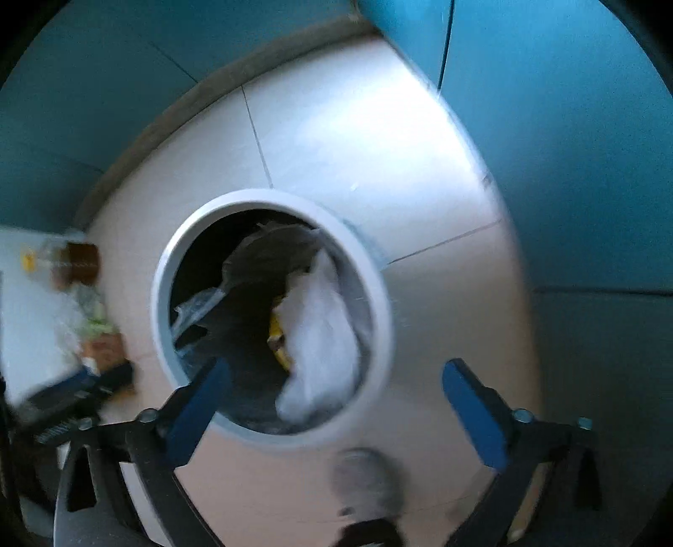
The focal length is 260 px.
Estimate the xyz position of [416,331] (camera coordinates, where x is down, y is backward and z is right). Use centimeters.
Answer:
(7.2, -38.5, 12.5)

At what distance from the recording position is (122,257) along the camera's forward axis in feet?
1.79

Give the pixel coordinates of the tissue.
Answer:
[324, 336]

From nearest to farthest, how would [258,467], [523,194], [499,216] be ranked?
[523,194], [499,216], [258,467]

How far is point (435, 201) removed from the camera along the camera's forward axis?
0.37 m

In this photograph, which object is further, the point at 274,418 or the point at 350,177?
the point at 350,177

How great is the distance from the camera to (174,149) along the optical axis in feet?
1.62

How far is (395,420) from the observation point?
39.4 cm

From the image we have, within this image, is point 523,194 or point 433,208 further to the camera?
point 433,208

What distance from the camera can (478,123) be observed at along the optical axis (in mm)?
260

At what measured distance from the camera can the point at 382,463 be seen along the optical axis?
40.1cm

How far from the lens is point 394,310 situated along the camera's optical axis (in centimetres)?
39.2

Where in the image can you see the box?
[277, 336]

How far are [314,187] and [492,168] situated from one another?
28.7 centimetres

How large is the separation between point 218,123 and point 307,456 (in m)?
0.74

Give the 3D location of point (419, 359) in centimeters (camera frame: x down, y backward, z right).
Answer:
(11.8, -38.4, 13.3)

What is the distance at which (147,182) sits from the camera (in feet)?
1.70

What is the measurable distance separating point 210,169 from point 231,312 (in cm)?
34.8

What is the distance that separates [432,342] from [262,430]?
278 millimetres
